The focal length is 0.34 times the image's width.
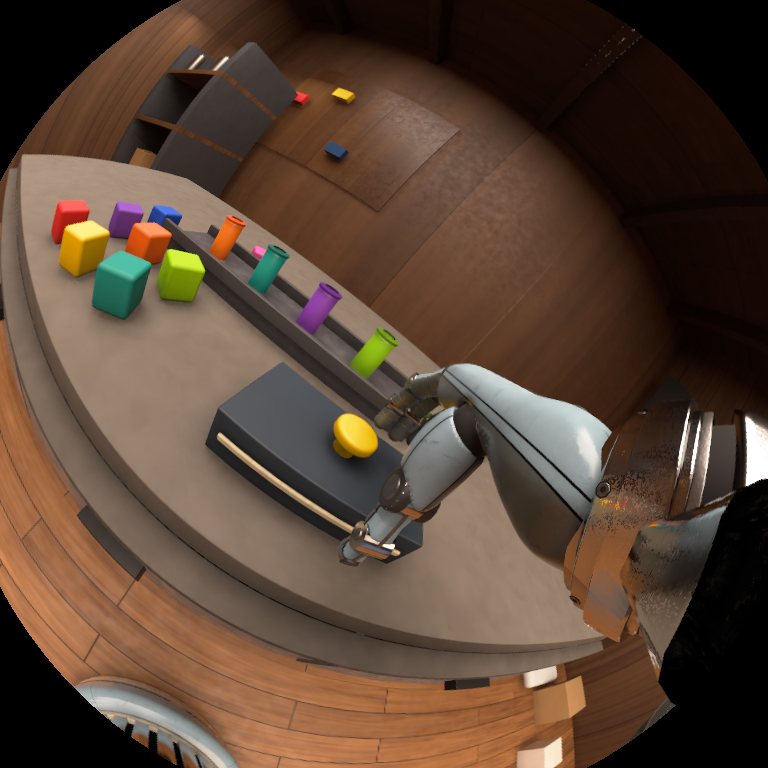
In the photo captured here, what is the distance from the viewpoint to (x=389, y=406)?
0.23 m

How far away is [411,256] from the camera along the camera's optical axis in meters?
1.91

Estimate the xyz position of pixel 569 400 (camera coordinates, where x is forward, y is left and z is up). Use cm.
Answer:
(219.0, -188.0, -16.7)

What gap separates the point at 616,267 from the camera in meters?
1.62

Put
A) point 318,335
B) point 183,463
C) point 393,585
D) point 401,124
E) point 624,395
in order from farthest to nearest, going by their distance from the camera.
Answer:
point 624,395 > point 401,124 > point 318,335 > point 393,585 > point 183,463

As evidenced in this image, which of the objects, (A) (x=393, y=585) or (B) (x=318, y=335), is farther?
(B) (x=318, y=335)

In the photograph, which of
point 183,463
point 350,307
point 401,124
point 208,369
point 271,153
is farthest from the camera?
point 271,153

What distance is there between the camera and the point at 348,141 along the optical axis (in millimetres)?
1530

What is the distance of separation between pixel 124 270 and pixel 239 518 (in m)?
0.26

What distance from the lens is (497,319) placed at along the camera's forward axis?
6.609 feet

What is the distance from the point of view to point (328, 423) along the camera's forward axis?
0.789 feet

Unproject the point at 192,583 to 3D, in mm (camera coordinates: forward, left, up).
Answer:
(122, 149, -155)

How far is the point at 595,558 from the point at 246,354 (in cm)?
35.9

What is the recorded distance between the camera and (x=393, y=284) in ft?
6.61

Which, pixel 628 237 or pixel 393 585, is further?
pixel 628 237

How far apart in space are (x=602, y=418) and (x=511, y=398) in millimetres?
3238

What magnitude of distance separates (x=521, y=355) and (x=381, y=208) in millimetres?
1727

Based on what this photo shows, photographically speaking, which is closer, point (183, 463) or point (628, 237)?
point (183, 463)

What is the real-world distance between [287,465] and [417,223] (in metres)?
2.13

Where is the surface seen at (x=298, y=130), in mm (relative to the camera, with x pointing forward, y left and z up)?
(1487, 777, 2304)

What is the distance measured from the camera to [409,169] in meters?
1.60

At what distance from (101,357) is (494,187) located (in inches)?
96.16

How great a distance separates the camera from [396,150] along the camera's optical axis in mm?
1540
